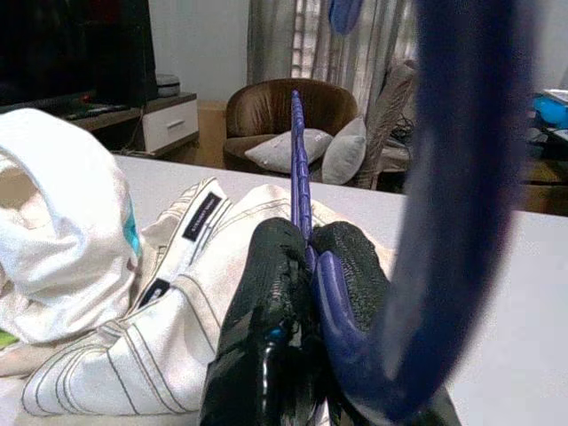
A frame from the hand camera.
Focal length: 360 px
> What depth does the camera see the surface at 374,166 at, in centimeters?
The surface at 374,166 sits about 128.9cm away.
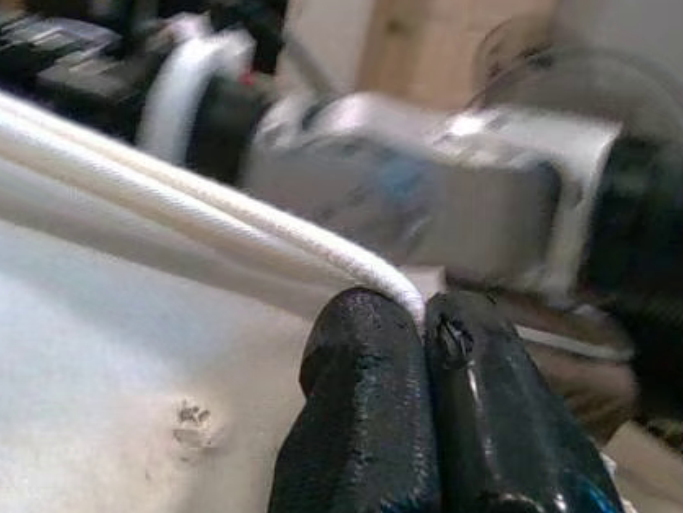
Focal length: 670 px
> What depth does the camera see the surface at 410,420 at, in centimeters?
The surface at 410,420 sits about 6.5cm away.
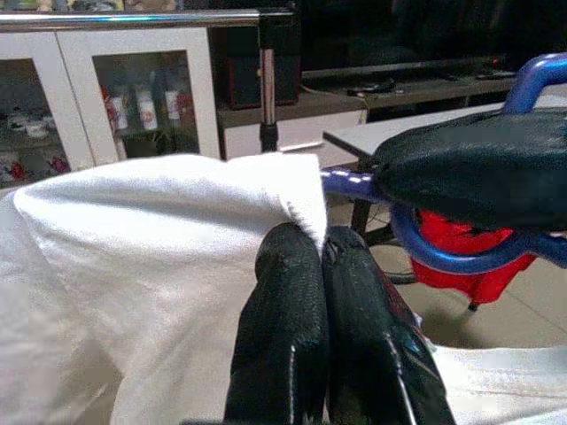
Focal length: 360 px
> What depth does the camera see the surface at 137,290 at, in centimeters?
The surface at 137,290 sits about 12.9cm away.
